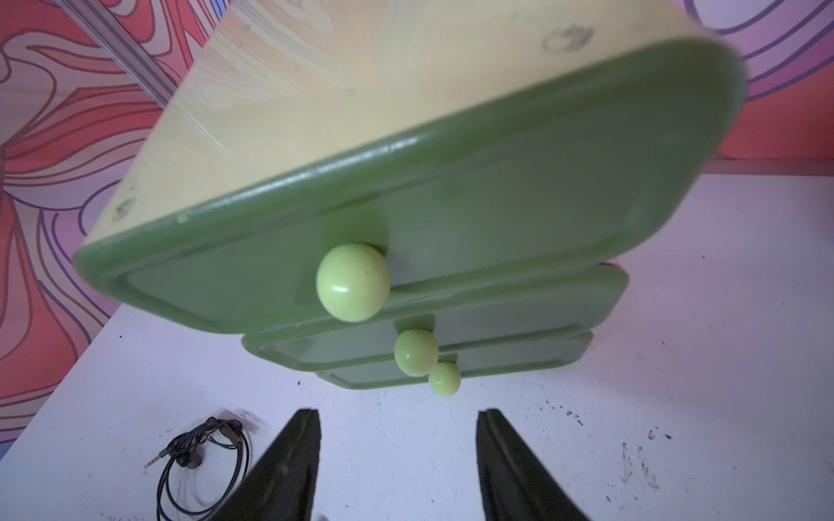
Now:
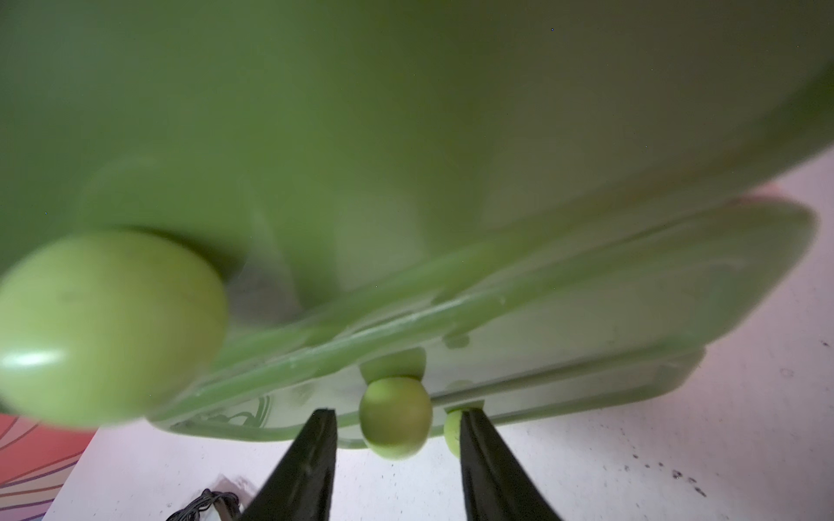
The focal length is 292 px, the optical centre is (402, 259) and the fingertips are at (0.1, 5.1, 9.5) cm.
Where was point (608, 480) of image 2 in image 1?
[529, 416]
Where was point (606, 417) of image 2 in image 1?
[533, 377]
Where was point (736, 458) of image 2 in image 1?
[603, 404]
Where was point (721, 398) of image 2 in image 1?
[601, 370]
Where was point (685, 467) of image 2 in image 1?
[574, 409]
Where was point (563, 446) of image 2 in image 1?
[503, 394]
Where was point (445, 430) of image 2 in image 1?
[430, 378]
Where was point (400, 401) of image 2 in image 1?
[422, 350]
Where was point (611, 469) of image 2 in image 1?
[532, 409]
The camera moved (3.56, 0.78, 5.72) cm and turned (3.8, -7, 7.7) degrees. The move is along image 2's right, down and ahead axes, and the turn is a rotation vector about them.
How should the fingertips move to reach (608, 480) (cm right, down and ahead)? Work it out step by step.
Same point in image 1: (529, 416)
Lens distortion: small
Corrected for the turn = (529, 416) rotated by (-3.8, 7, -7.7) degrees = (604, 431)
Shift in y = 431 - 480 = -49 px
Pixels from centre = 431 - 259 = 172 px
Depth = (focal length * move down - pixels from centre * move ahead) / shift = (292 * 0.78 - 172 * 5.72) / (-49) = (227.76 - 983.84) / (-49) = -756.08 / (-49) = 15.4 cm
Right of the camera ≈ 10.9 cm
Down from the camera ≈ 10.9 cm
Offset = (right, down, depth) - fingertips = (10.9, 10.9, 15.4) - (0.1, 5.1, 9.5) = (10.8, 5.8, 5.9) cm
Between the fingers? no
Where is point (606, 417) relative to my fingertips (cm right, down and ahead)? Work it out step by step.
Same point in image 1: (533, 377)
Lens distortion: small
Corrected for the turn = (533, 377) rotated by (-3.8, 7, -7.7) degrees = (601, 386)
Shift in y = 386 - 417 = -31 px
Pixels from centre = 386 - 259 = 127 px
Depth = (focal length * move down - pixels from centre * move ahead) / shift = (292 * 0.78 - 127 * 5.72) / (-31) = (227.76 - 726.44) / (-31) = -498.68 / (-31) = 16.1 cm
Right of the camera ≈ 11.3 cm
Down from the camera ≈ 8.2 cm
Offset = (right, down, depth) - fingertips = (11.3, 8.2, 16.1) - (0.1, 5.1, 9.5) = (11.2, 3.1, 6.6) cm
Between the fingers? no
